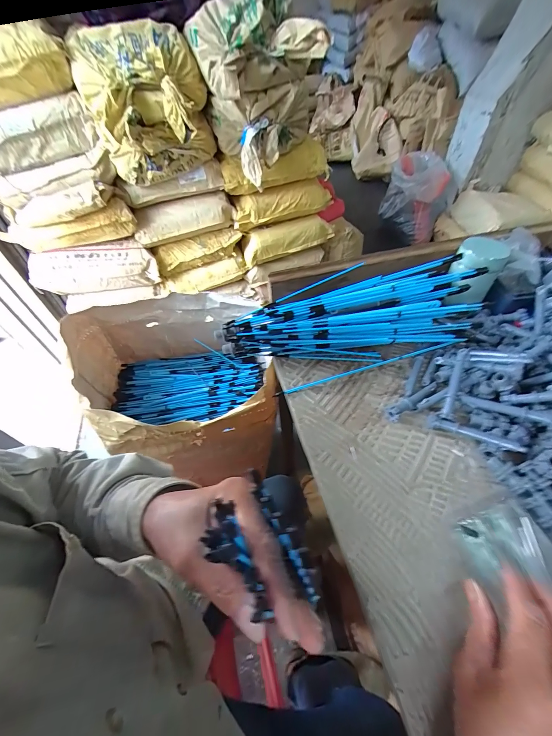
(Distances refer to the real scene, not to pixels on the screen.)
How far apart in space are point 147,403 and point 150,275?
80.5 centimetres

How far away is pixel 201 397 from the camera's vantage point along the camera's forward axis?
63.5 centimetres

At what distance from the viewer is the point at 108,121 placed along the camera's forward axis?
82.7cm

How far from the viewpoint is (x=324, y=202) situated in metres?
1.240

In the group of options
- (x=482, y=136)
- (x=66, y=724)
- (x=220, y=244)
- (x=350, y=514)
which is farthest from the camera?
(x=482, y=136)

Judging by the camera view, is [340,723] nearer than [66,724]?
No

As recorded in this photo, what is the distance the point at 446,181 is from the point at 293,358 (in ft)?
6.733

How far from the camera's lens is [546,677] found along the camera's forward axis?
167 millimetres

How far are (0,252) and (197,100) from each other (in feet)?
2.893

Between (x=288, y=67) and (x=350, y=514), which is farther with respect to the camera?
(x=288, y=67)

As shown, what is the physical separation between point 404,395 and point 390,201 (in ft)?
6.761

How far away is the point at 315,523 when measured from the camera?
83.6 cm

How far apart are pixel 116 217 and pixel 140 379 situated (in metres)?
0.742

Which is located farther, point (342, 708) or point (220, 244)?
point (220, 244)

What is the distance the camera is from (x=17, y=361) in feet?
5.392

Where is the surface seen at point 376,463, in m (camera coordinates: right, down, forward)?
(0.116, 0.111, 0.337)

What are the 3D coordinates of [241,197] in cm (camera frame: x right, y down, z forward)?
(-14.0, -70.1, 118.9)

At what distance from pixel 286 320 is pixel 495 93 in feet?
7.017

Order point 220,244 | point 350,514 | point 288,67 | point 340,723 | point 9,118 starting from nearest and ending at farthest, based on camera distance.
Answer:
point 350,514 → point 340,723 → point 9,118 → point 288,67 → point 220,244

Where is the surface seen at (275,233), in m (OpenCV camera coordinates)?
(-0.003, -0.596, 1.279)

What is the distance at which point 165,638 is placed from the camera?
30.8cm

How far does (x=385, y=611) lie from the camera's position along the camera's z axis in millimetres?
252

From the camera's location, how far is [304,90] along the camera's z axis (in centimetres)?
98.0
